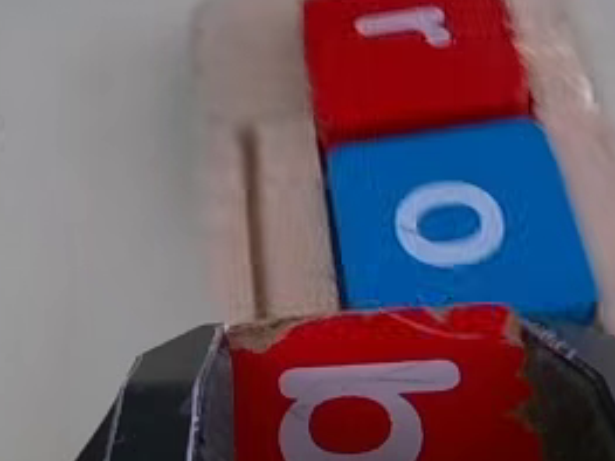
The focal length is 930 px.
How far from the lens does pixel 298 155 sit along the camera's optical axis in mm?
136

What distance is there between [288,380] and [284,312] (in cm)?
2.8

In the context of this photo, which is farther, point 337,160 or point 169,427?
point 337,160

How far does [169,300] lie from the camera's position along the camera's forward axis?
5.14 inches

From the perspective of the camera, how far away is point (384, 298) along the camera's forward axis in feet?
0.378

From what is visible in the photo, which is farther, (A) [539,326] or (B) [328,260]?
(B) [328,260]

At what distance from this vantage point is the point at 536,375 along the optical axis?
90 mm

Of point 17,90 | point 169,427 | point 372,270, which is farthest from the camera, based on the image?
point 17,90

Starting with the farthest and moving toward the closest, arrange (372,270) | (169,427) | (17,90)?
(17,90) > (372,270) > (169,427)

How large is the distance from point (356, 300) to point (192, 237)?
0.031 meters

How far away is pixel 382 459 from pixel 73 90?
94mm

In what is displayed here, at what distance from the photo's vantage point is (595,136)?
13.2 cm

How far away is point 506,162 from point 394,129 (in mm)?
17

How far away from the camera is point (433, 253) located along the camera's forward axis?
118 mm

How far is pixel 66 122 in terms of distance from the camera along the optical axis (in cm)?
15.3

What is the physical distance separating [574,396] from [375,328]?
0.023 meters

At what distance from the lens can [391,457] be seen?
0.294 feet

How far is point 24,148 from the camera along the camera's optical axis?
0.151 m

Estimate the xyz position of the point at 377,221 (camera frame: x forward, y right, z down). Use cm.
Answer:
(12.2, 0.9, -0.1)

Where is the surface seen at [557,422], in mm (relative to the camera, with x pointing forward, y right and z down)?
(84, 23, 18)

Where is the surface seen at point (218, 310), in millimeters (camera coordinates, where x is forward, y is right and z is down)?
(124, -12, 11)

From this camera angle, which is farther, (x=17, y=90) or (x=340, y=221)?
(x=17, y=90)
